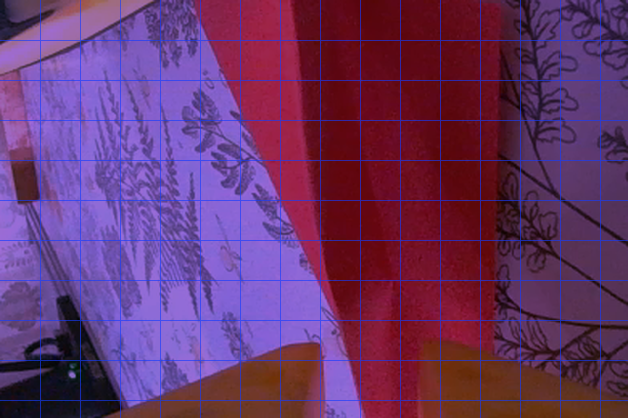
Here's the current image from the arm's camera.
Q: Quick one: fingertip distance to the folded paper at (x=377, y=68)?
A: About 4.6 centimeters straight-line.
